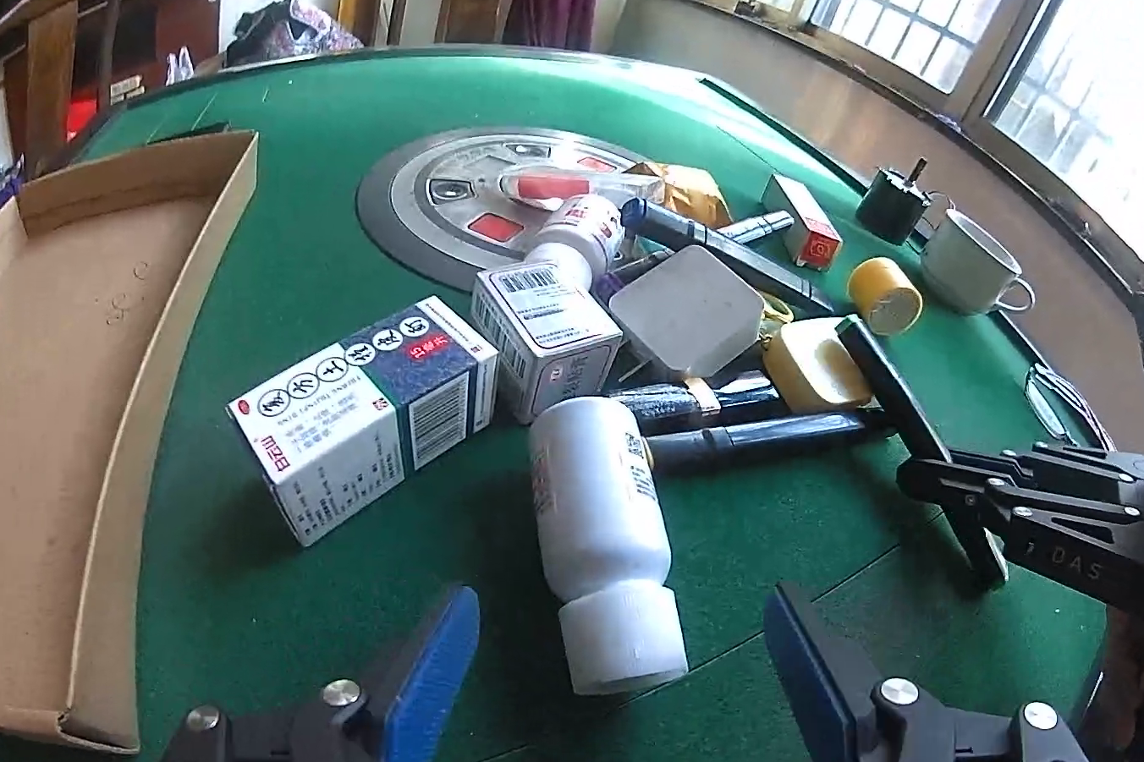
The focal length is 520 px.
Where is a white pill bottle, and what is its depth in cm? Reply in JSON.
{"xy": [602, 528], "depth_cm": 12.6}
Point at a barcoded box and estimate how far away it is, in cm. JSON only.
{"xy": [343, 424], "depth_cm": 11.8}
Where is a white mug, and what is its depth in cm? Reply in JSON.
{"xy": [968, 268], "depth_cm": 33.4}
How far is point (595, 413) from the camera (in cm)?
14.4
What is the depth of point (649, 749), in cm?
12.5
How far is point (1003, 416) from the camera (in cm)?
29.0
